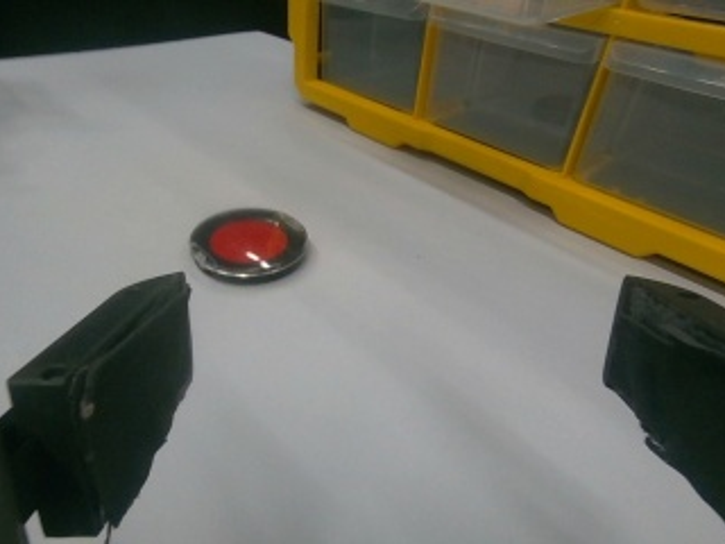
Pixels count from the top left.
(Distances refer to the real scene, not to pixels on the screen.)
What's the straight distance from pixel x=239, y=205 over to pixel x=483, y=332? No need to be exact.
~0.17 m

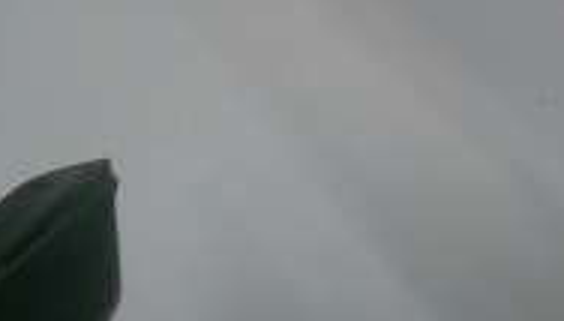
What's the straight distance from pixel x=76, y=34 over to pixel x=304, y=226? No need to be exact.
~0.12 m

